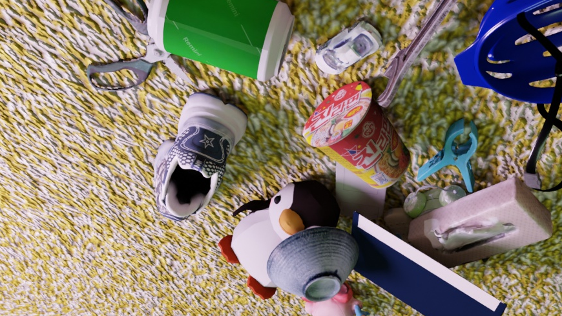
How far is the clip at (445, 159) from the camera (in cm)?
78.3
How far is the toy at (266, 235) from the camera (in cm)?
90.0
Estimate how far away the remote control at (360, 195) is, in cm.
85.7
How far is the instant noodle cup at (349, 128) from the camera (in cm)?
73.3
